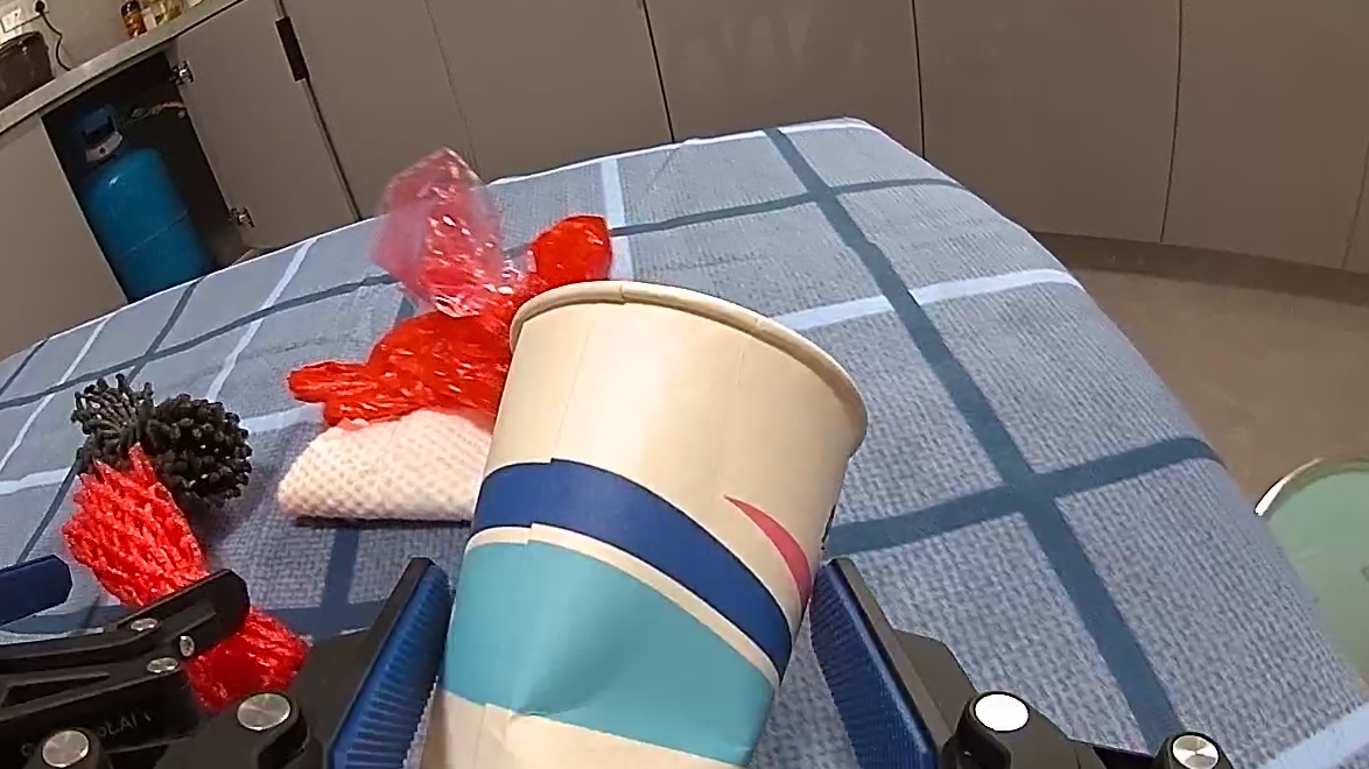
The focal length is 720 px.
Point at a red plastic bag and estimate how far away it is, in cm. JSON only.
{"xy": [439, 239], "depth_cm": 20.1}
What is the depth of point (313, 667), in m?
0.084
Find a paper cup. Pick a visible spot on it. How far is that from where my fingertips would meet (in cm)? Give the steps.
Where the fingertips would meet: pixel (631, 592), depth ~ 12.9 cm
Paper cup: pixel (679, 439), depth ~ 10.3 cm
Ahead = object depth - fingertip depth = 10.3 - 12.9 = -2.6 cm
Right of the fingertips ~ 0.7 cm
Down from the fingertips ~ -3.0 cm
Distance = sqrt(ahead**2 + right**2 + down**2) = sqrt((-2.6)**2 + 0.7**2 + (-3.0)**2) = 4.0 cm
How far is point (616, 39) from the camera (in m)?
1.093
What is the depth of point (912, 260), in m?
0.279
